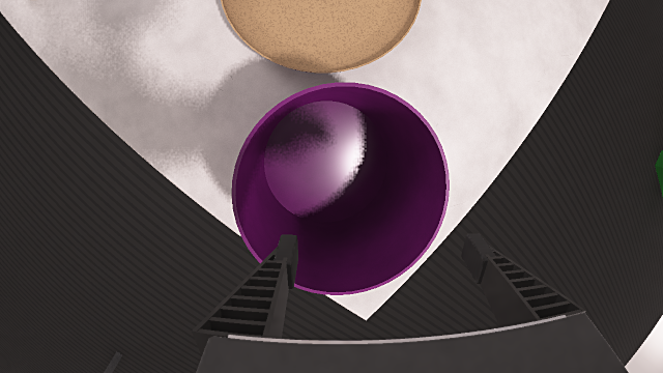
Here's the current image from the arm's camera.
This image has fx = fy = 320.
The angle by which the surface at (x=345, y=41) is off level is 0°.
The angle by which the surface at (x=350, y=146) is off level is 0°.
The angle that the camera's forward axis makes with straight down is 15°.
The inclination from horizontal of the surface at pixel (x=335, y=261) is 88°.
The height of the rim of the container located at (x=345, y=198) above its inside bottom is 5 inches.
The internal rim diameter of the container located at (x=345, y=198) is 5 inches.
